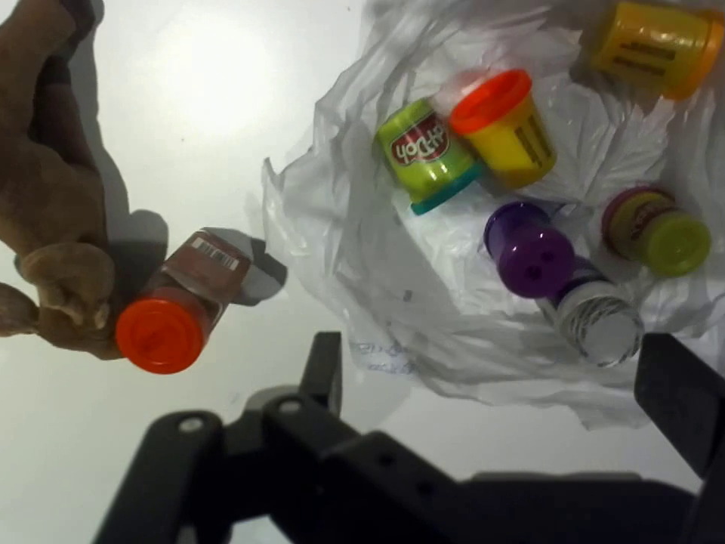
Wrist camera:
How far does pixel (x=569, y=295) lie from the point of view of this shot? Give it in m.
Approximately 0.327 m
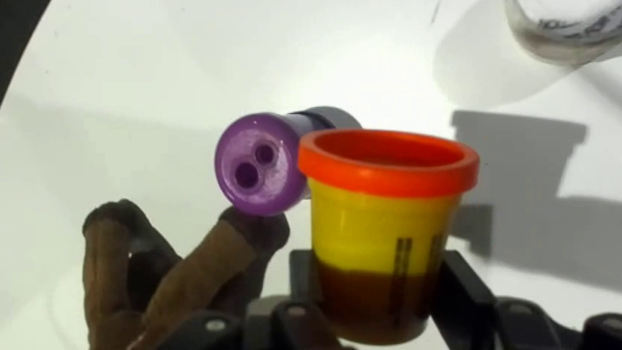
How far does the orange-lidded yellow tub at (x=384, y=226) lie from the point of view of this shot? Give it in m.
Approximately 0.141 m
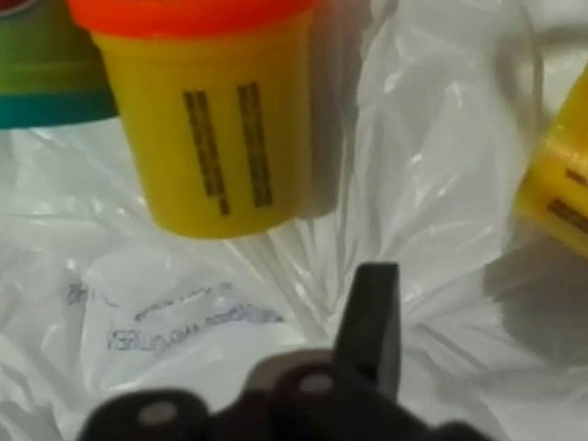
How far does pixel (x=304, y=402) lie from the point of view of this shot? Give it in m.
Approximately 0.114 m
